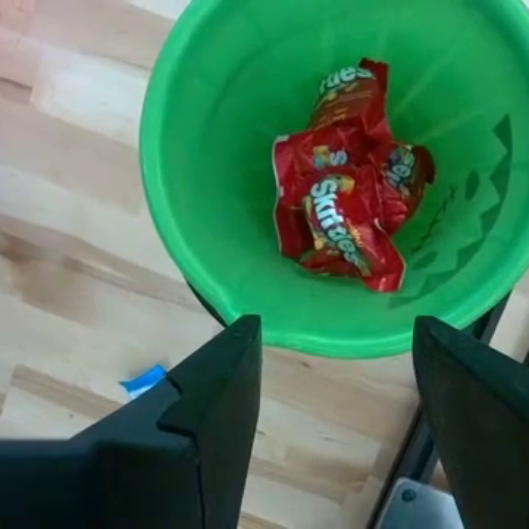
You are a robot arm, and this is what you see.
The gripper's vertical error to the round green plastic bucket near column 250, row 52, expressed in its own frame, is 2.7 inches up.
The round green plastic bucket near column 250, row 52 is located 6.6 inches from the end effector's fingertips.
